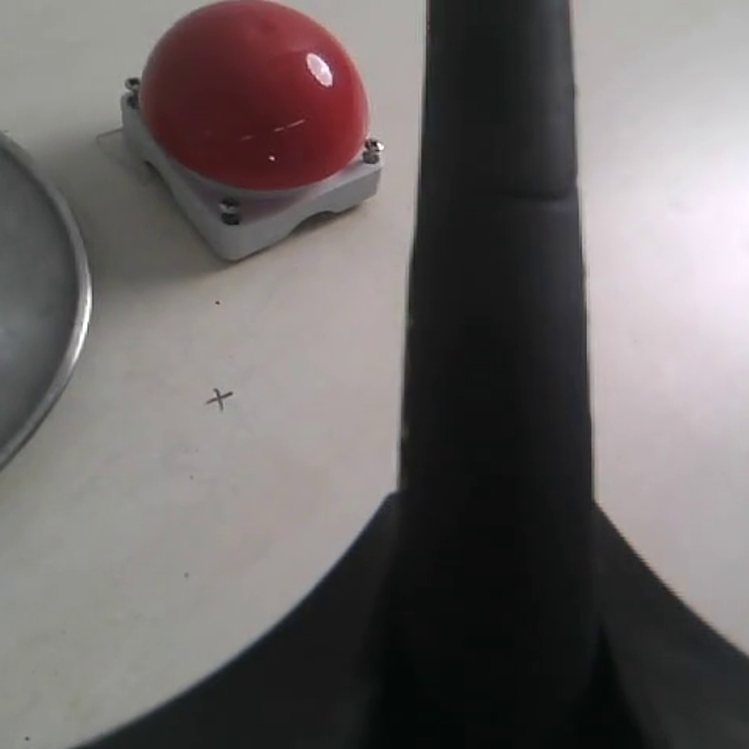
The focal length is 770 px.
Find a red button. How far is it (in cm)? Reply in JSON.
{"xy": [253, 92], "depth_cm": 29.3}
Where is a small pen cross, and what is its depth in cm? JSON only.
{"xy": [219, 400], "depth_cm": 29.6}
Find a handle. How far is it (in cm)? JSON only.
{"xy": [498, 314], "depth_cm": 7.2}
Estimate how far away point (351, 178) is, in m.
0.338
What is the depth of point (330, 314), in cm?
33.1
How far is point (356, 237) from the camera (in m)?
0.355
